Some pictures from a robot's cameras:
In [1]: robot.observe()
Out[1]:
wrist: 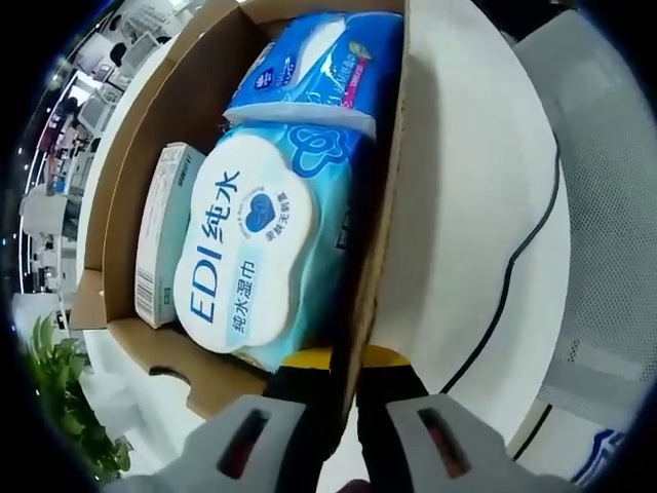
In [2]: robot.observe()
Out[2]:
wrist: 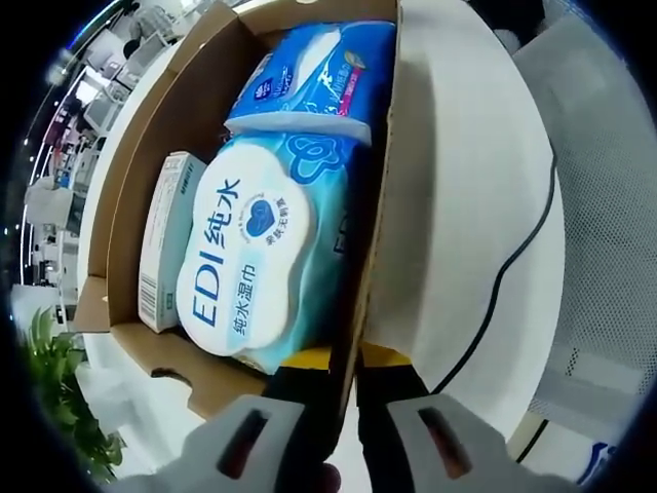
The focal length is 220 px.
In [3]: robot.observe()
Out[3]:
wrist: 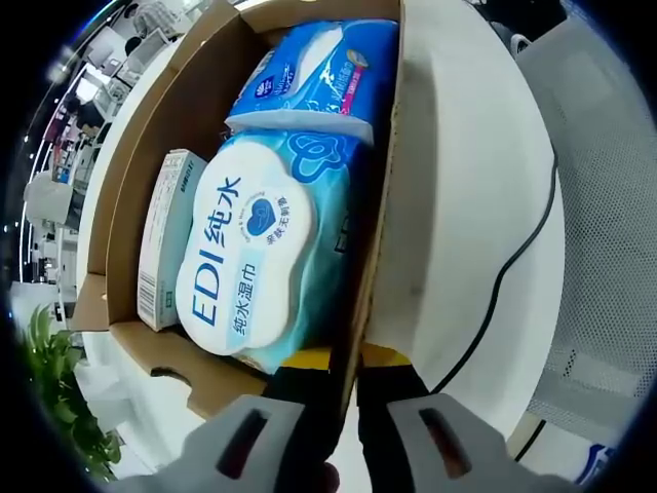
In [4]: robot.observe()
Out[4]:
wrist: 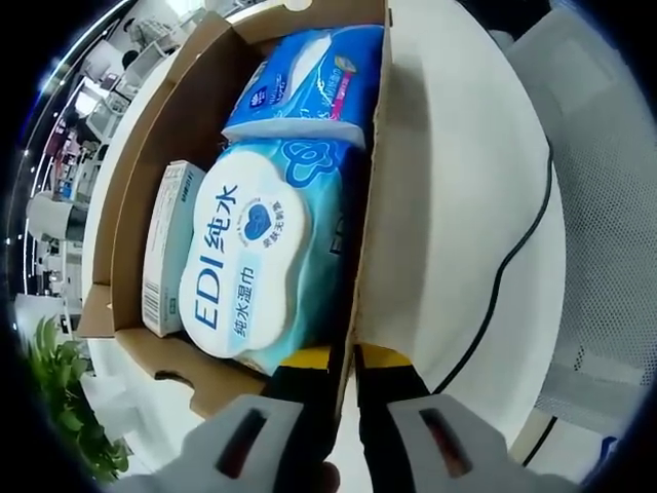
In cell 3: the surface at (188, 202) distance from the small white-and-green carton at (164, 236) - 26 mm.
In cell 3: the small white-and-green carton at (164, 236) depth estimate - 96 mm.
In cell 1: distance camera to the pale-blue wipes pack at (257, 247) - 81 mm.
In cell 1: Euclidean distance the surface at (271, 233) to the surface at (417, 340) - 111 mm.
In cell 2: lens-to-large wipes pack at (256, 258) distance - 84 mm.
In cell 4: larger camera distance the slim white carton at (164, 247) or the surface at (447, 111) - The surface at (447, 111).
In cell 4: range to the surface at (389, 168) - 146 mm.
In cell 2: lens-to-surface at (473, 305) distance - 123 mm.
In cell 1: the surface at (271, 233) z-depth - 80 mm.
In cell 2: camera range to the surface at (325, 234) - 91 mm.
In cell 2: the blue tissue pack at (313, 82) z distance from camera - 93 mm.
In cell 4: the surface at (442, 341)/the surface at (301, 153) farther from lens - The surface at (442, 341).
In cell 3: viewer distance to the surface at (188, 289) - 92 mm.
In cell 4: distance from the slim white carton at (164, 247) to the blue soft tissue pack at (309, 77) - 134 mm.
